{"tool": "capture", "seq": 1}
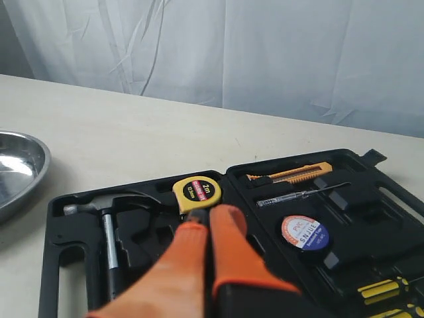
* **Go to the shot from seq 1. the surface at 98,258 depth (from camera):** 29.8 centimeters
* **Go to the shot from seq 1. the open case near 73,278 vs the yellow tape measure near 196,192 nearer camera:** The open case
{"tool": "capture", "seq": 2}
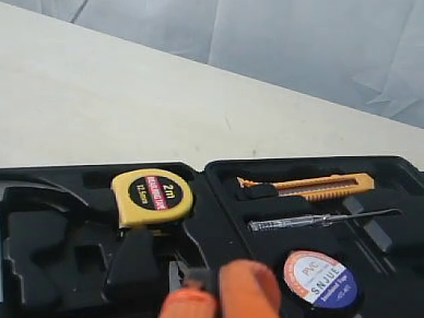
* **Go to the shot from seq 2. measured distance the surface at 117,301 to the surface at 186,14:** 56.7 centimeters
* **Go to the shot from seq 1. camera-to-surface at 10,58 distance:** 103.1 centimeters
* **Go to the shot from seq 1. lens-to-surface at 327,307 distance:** 28.2 centimeters
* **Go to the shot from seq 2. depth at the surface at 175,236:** 36.3 centimeters
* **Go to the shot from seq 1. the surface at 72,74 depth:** 95.9 centimeters
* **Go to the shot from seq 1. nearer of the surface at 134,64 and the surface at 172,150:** The surface at 172,150
